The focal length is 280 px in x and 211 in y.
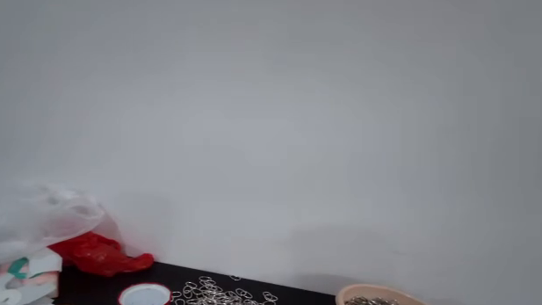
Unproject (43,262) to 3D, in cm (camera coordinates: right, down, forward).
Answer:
(-43.0, 26.4, 41.4)

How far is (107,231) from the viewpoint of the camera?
0.59m

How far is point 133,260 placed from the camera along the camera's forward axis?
1.734 feet

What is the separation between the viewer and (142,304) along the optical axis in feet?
0.97

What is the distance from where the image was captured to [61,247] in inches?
18.09

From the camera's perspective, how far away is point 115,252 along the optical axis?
52.2cm

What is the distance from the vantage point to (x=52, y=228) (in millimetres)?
482

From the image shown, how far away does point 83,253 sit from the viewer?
0.47 meters

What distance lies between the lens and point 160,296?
318mm

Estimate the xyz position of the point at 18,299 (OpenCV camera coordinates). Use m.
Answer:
(-0.409, 0.305, 0.327)

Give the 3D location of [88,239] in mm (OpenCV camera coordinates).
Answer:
(-391, 236, 501)

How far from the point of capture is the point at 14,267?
398 mm
